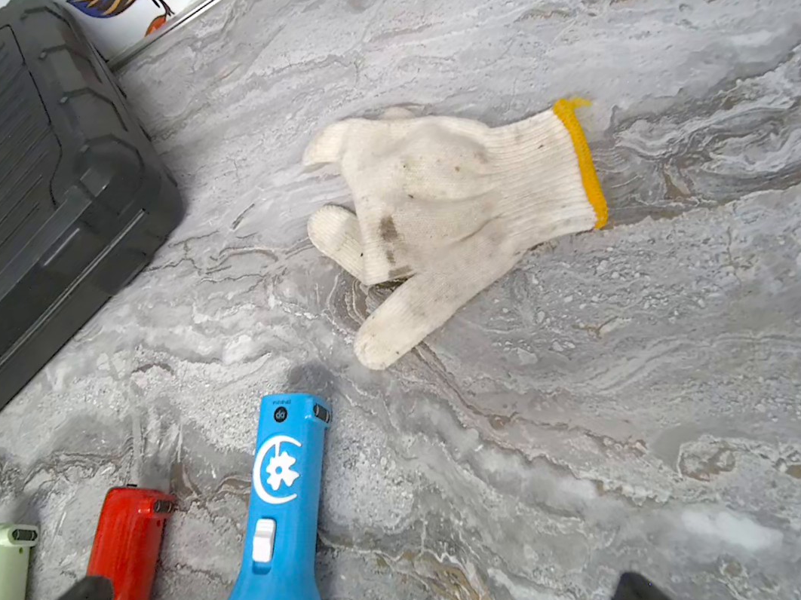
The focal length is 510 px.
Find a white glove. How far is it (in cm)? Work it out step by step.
Location: (465, 192)
Opposite edges: (322, 252), (603, 198)
Apparent span = √((603 − 322)² + (252 − 198)²) = 286 px
Actual span ≈ 16.3 cm
Distance from the camera = focal length × actual span / apparent span = 510 × 16.3 / 286 = 29.1 cm
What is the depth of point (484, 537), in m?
0.245
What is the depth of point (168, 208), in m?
0.371
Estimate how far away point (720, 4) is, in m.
0.278
